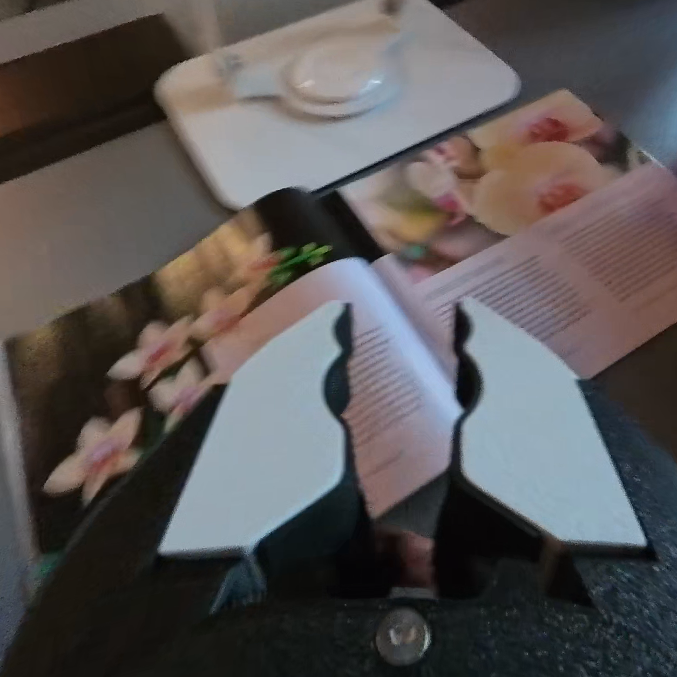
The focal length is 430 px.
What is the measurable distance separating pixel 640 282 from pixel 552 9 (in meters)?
0.269

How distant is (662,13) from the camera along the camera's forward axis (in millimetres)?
313

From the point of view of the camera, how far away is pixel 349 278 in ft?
0.767

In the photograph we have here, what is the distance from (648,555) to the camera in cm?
5.6

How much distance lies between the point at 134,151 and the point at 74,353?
148mm

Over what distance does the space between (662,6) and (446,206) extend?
284 millimetres

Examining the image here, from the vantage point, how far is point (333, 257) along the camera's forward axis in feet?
0.787

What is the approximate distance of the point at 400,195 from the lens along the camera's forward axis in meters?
0.265

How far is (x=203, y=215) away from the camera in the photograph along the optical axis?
0.279 m

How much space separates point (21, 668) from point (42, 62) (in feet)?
1.450

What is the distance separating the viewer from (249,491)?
2.94 inches

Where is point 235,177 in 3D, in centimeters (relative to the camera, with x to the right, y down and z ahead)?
(-6.2, -10.2, 28.5)

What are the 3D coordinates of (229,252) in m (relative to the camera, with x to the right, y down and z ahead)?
(-0.058, -0.049, 0.255)

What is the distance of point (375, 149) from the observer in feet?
0.926

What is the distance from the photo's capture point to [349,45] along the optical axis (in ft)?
1.054

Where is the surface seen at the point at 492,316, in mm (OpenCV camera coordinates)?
(42, -6, 112)
